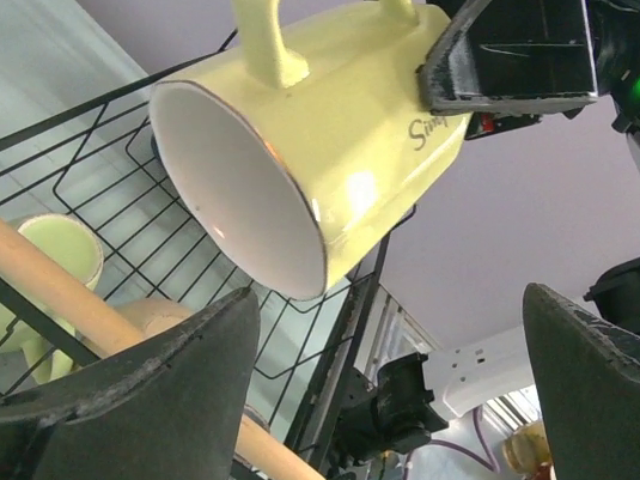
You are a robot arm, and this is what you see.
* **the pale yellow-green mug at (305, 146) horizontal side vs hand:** left
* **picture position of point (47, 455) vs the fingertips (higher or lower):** lower
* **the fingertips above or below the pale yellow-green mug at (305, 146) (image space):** below
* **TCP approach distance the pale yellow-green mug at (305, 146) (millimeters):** 29
